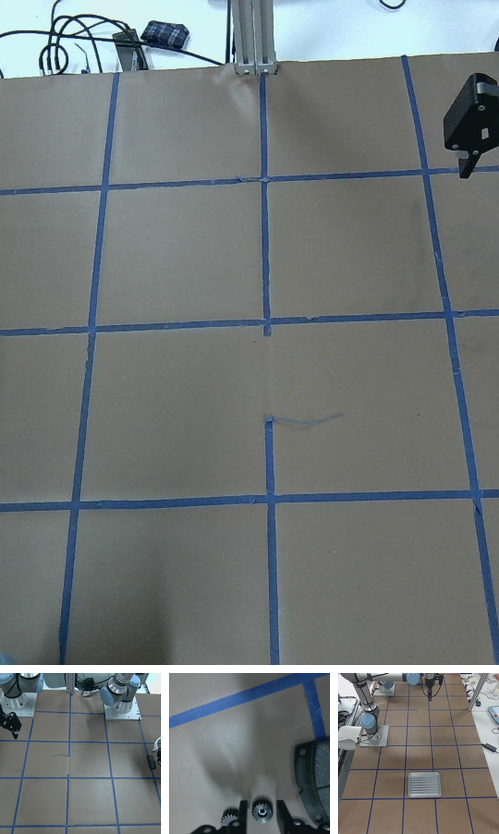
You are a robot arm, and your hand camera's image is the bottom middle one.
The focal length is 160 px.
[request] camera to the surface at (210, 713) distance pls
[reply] 14.5 cm
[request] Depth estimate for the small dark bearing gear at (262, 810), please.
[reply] 15.7 cm
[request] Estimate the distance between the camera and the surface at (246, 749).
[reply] 15.2 cm
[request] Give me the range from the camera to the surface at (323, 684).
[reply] 13.5 cm
